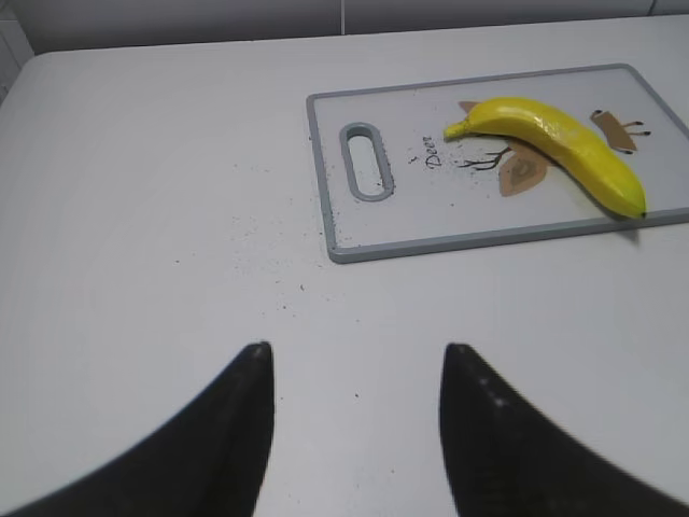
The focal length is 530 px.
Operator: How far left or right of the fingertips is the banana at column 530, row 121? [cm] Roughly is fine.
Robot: Right 16 centimeters.
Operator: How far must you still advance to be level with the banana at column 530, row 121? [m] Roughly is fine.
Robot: Approximately 0.39 meters.
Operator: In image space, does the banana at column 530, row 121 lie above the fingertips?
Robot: Yes.
